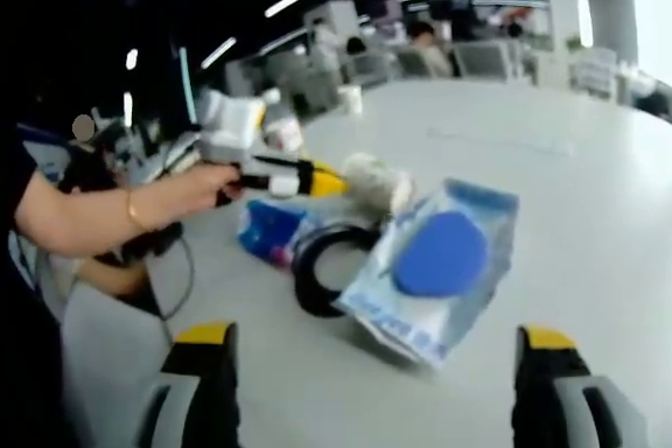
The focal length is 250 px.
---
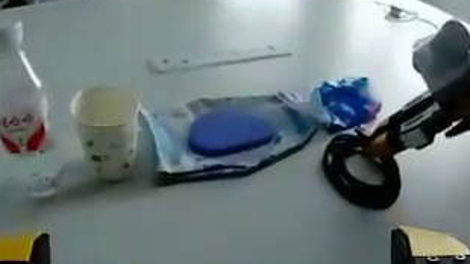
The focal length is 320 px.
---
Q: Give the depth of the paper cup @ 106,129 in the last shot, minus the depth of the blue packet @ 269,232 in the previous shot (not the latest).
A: -5.7cm
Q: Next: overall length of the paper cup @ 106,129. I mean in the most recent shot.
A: ~9.7cm
